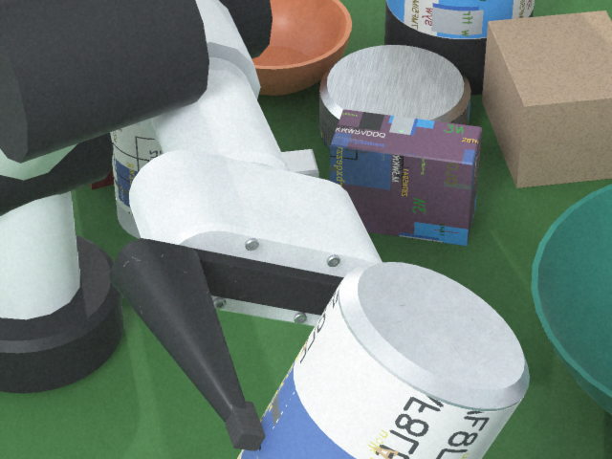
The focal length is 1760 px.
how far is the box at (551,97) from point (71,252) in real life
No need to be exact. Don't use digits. Two hundred seventy-five millimetres
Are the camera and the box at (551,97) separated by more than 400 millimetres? Yep
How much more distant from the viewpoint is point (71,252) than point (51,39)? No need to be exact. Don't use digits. Two hundred nine millimetres
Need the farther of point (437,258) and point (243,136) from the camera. Point (437,258)
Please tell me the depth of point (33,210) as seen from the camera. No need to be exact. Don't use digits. Eight hundred four millimetres
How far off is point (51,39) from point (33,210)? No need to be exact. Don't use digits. One hundred eighty-five millimetres
